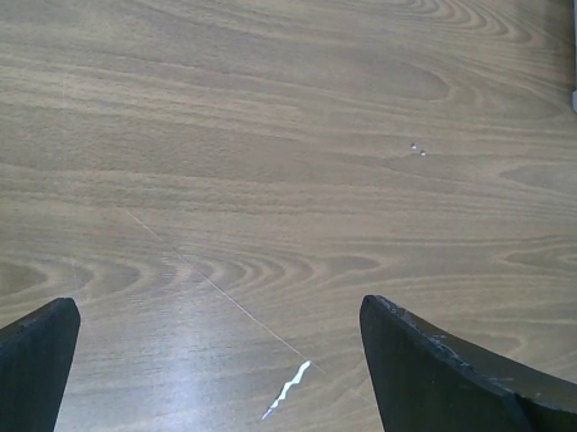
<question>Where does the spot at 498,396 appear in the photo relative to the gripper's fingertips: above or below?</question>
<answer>below</answer>
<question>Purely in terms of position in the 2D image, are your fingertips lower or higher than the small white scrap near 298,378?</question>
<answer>higher</answer>
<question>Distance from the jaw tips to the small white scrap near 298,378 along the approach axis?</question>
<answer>approx. 0.052 m</answer>
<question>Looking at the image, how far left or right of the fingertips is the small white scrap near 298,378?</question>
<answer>right: 0.052 m</answer>
